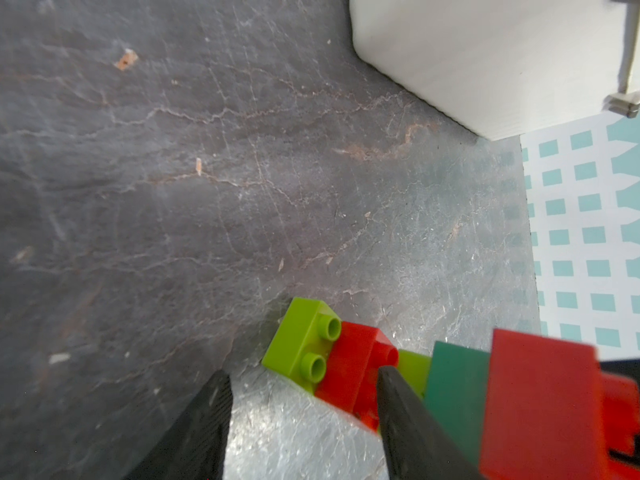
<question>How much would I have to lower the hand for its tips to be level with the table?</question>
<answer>The drop is 1 in.</answer>
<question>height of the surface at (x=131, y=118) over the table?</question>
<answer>Its height is 0 in.</answer>
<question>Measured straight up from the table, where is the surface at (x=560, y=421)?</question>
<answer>It's 4 in up.</answer>
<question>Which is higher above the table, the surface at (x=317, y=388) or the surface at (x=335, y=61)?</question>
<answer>The surface at (x=317, y=388) is higher.</answer>
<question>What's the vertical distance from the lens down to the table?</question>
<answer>It's 4 in up.</answer>
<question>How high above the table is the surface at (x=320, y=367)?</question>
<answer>Its height is 1 in.</answer>
